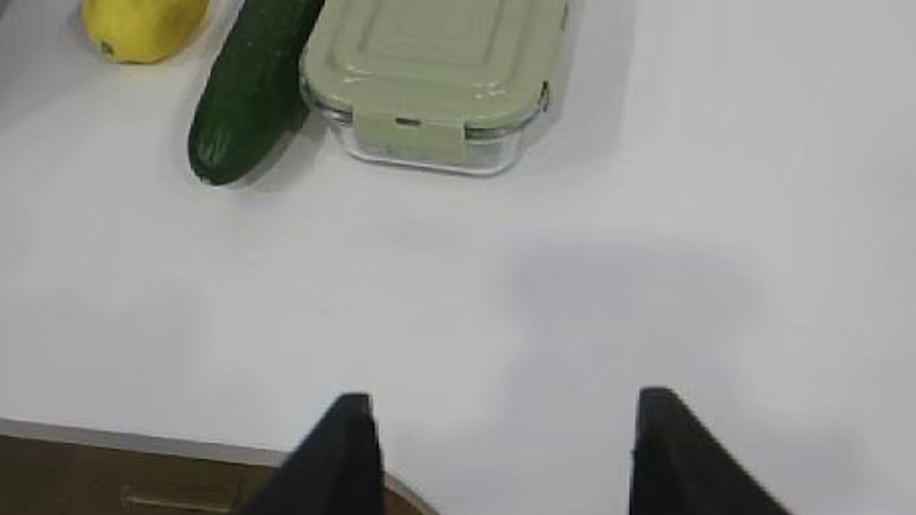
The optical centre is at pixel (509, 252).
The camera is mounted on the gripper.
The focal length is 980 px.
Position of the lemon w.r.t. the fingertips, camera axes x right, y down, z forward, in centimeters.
(-16.8, -14.2, 34.2)
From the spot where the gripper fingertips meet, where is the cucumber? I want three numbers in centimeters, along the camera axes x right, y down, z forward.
(-11.1, -9.0, 30.4)
